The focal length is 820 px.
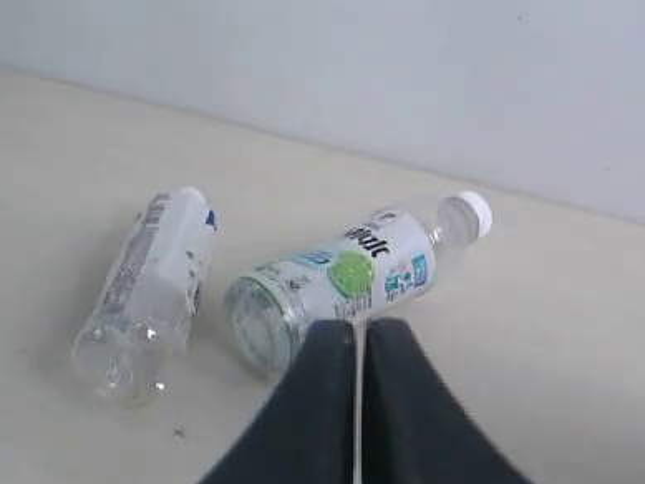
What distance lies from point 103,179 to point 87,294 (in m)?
0.183

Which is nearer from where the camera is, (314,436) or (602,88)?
(314,436)

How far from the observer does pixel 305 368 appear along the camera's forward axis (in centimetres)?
10.1

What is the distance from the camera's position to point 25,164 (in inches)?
31.81

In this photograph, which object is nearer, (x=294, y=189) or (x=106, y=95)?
(x=294, y=189)

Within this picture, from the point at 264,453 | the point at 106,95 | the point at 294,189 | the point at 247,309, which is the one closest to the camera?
the point at 264,453

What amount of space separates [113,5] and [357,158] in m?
0.320

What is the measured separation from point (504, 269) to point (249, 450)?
596mm

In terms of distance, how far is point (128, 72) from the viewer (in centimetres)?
92.4

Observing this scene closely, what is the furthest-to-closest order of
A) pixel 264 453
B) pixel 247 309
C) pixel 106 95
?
pixel 106 95 → pixel 247 309 → pixel 264 453

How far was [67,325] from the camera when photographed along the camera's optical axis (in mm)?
602

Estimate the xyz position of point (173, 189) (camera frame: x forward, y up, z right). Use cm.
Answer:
(77.0, 4.9, -13.9)

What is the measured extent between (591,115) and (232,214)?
0.326 meters

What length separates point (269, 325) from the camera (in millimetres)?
526

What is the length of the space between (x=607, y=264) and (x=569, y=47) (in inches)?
7.26

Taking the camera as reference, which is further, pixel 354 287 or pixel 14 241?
pixel 14 241

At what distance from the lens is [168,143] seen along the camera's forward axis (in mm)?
851

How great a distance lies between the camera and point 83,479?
0.487 metres

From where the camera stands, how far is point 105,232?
70.6 centimetres

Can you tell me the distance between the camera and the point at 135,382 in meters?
0.529

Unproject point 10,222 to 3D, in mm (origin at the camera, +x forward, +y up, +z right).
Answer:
(717, 18, -266)

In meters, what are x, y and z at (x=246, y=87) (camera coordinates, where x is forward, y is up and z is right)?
(0.858, 0.164, -0.081)

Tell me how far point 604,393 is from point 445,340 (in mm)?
110
